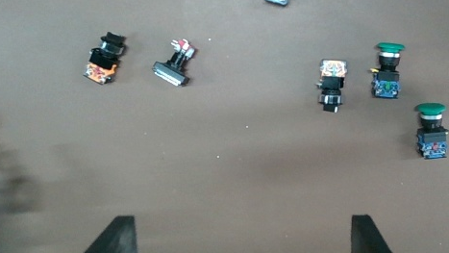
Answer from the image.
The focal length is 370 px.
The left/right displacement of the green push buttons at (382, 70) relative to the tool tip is 18 centimetres right.
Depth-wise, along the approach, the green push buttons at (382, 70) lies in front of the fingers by 38 centimetres.
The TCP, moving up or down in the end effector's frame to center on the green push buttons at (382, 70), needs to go 5 centimetres up.
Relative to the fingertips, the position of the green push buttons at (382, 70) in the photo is higher.
